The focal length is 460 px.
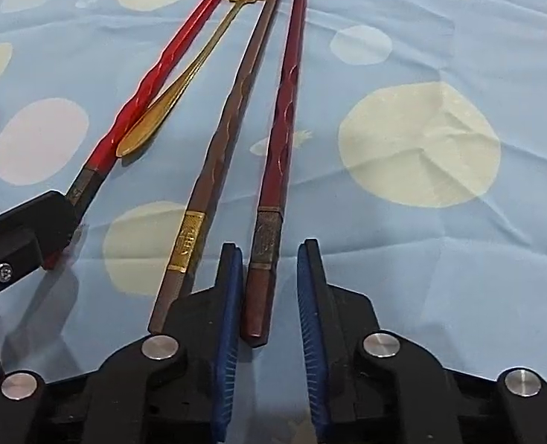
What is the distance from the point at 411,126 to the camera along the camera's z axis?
147 millimetres

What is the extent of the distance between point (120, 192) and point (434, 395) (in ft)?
0.406

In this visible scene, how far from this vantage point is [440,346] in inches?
4.49

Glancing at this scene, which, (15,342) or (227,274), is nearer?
(227,274)

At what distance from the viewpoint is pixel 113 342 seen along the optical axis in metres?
0.131

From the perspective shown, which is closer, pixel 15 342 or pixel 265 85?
pixel 15 342

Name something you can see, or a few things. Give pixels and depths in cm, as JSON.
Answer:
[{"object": "brown chopstick", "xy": [228, 129], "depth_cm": 15.9}, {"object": "dark red chopstick", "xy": [280, 135], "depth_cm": 15.3}]

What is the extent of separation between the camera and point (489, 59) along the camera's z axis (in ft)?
0.506

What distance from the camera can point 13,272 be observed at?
110mm

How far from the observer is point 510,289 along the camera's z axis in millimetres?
116

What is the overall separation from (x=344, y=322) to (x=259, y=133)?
8.6cm

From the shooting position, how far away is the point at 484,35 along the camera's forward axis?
0.160m

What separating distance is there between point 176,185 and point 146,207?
1.3 cm

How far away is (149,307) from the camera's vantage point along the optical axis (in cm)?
13.4

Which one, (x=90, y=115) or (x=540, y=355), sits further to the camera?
(x=90, y=115)

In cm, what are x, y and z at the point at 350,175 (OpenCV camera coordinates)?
(2.4, -1.4, 14.3)

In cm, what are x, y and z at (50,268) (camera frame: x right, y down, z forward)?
(-7.6, 1.8, 14.5)

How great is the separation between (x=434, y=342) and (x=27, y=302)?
0.128 m
